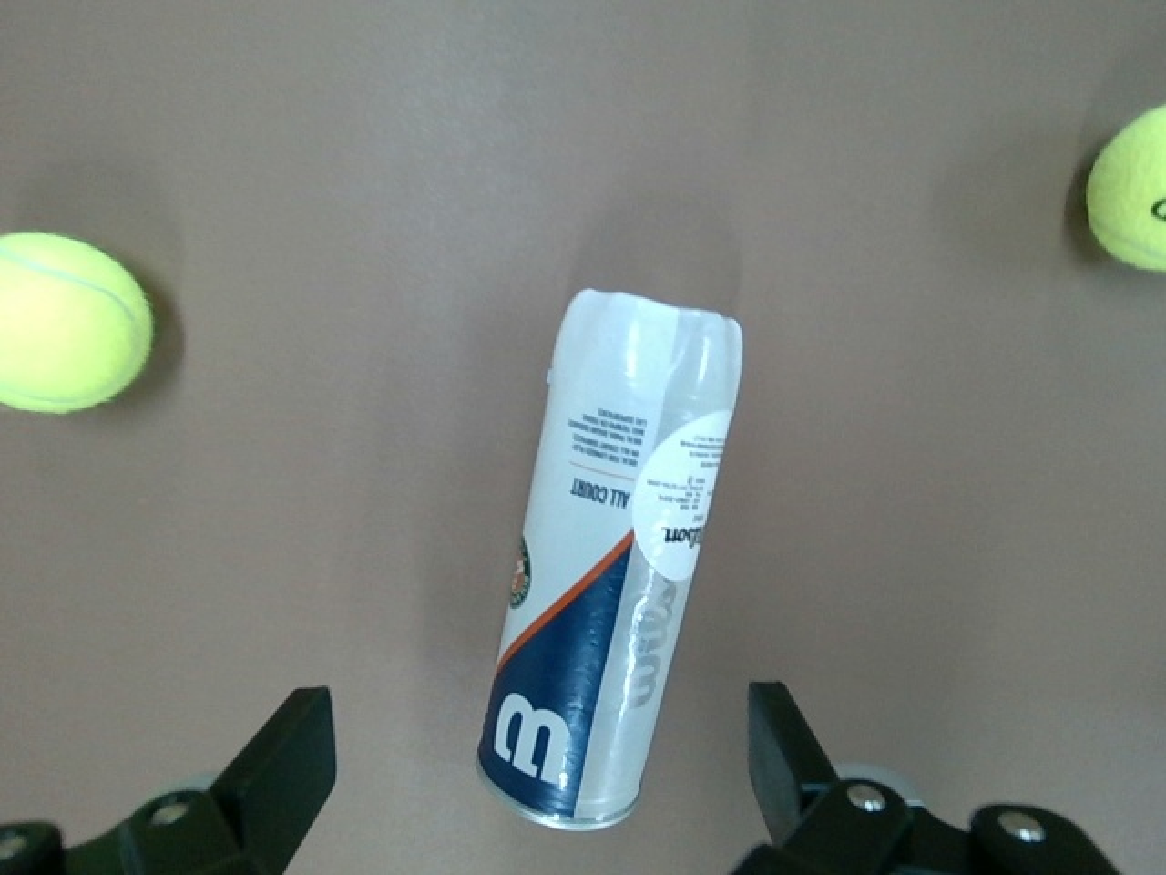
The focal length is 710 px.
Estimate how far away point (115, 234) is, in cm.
29.6
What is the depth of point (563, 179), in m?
0.303
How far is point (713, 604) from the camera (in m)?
0.347
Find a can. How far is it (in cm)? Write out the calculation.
Location: (620, 567)
Opposite edges: (545, 824), (661, 302)
Span in the image = √((661 − 545)² + (824 − 302)²) = 535 px
Actual span ≈ 20.9 cm
Distance from the camera = focal length × actual span ÷ span in the image = 710 × 20.9 ÷ 535 = 27.7 cm
